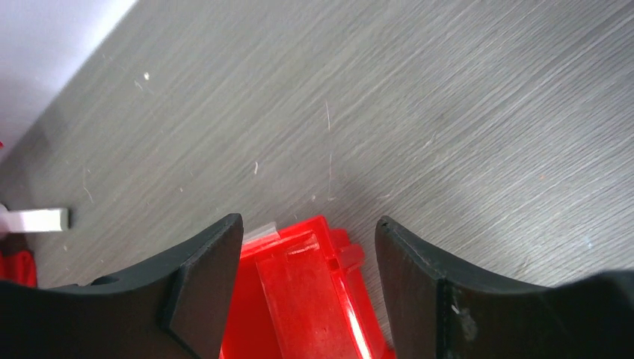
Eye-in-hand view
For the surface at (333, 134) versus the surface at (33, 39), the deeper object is the surface at (33, 39).
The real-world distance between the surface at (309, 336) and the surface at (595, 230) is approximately 24.0 centimetres.
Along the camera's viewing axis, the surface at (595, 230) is 22.8 centimetres out.
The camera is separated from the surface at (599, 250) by 22.7 centimetres.
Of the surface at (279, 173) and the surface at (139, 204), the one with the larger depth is the surface at (139, 204).
